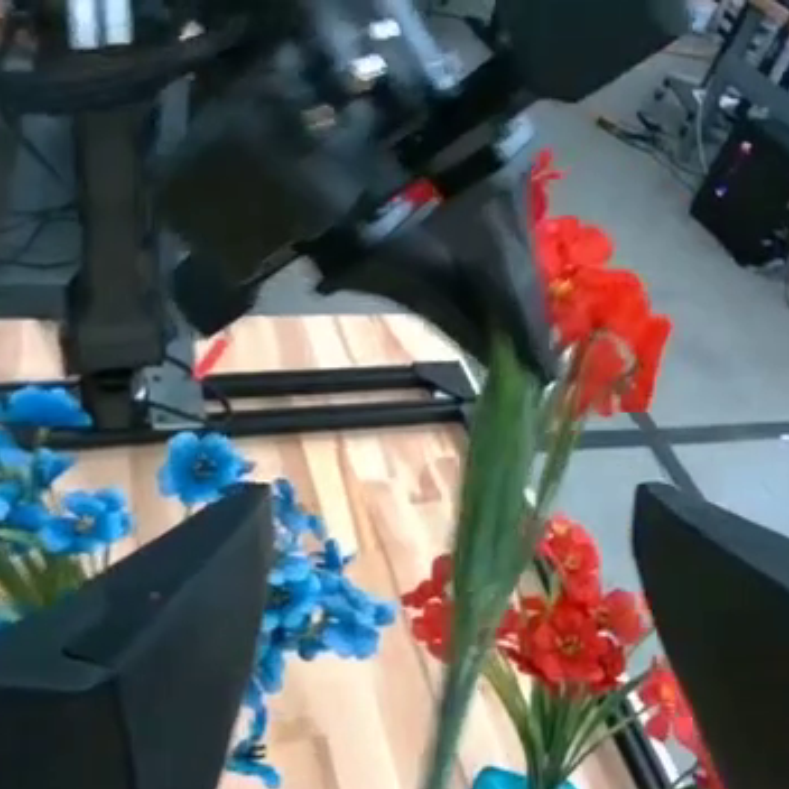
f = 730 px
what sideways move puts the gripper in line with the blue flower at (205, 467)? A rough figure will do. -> left 10 centimetres
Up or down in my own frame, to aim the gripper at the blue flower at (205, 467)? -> down
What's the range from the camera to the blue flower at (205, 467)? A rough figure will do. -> 32 centimetres
